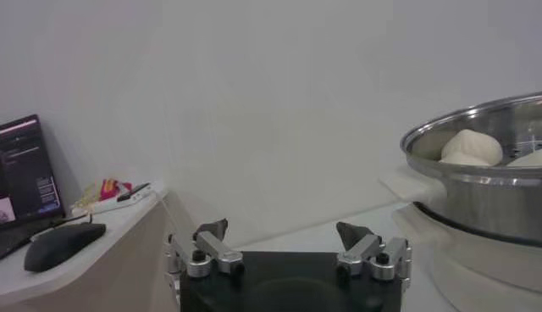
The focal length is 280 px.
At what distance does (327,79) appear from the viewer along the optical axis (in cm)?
60.6

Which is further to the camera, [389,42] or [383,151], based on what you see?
[383,151]

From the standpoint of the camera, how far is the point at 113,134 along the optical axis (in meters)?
0.647

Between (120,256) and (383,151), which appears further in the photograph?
(120,256)

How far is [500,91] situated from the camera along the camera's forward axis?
0.588 meters

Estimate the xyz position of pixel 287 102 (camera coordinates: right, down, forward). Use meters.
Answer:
(0.034, -0.122, 0.620)

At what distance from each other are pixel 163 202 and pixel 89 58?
364 millimetres

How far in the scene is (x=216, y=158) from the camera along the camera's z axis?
2.140 ft

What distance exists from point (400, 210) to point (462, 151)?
12.7cm

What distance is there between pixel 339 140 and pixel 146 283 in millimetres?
621

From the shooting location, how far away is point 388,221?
1.967 ft

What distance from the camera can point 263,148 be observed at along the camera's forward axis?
0.645 meters

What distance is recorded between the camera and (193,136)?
643 mm

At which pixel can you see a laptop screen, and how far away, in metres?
(30, 175), 0.649 metres

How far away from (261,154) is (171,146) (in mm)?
211

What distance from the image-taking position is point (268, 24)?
0.585 meters

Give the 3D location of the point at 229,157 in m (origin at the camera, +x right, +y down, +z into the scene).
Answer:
(-0.099, 0.000, 0.651)

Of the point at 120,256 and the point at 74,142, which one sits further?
the point at 120,256
